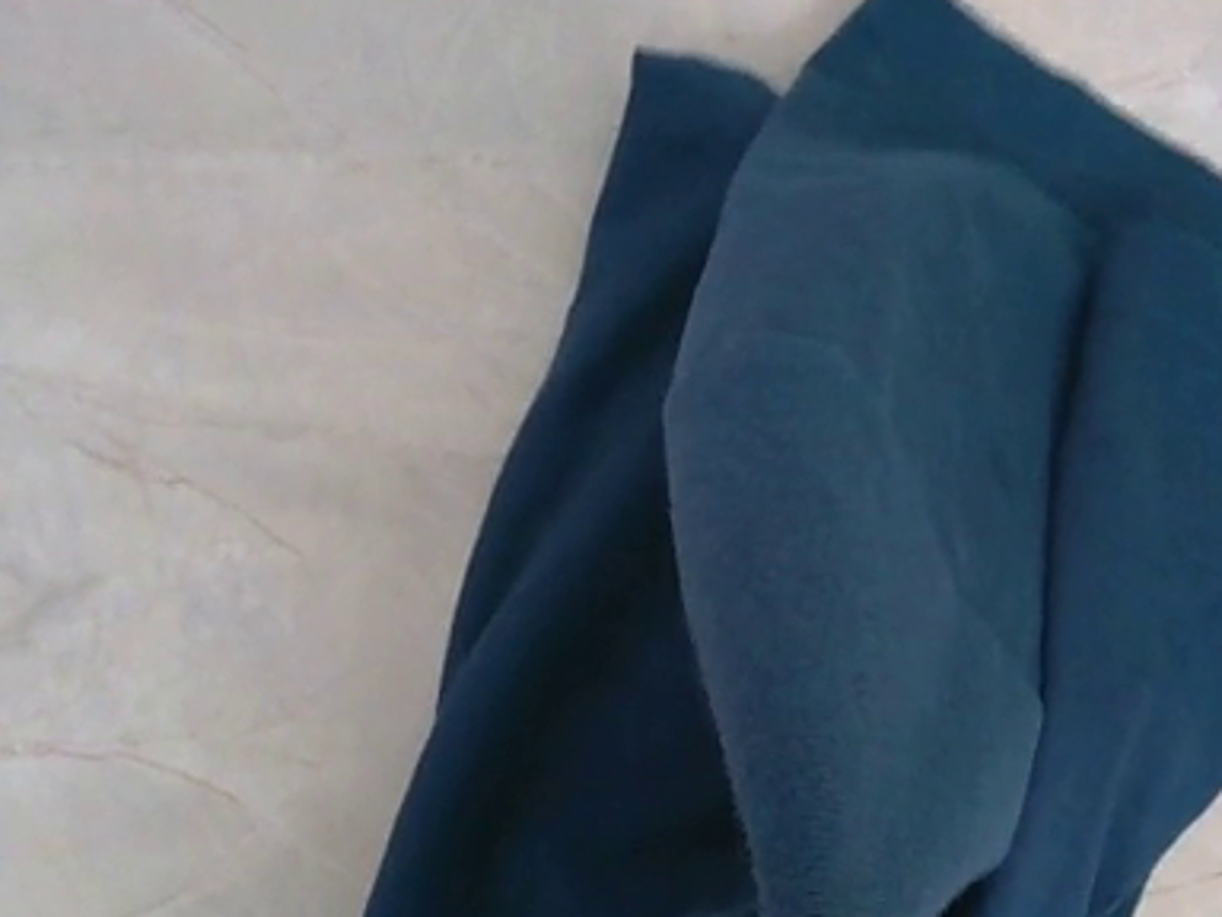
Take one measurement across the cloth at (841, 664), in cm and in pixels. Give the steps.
Real size ≈ 17.9 cm
Edge pixels: (477, 543), (1217, 790)
Size in pixels = √((1217 − 477)² + (790 − 543)²) = 780 px
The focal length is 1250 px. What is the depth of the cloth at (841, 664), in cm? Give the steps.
Depth = focal length × real size / size in pixels = 1250 × 17.9 / 780 = 28.7 cm
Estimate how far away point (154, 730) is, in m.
0.260
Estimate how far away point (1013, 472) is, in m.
0.285
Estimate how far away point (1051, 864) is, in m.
0.270
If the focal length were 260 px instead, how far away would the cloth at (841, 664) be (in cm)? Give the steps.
Depth = focal length × real size / size in pixels = 260 × 17.9 / 780 = 6.0 cm
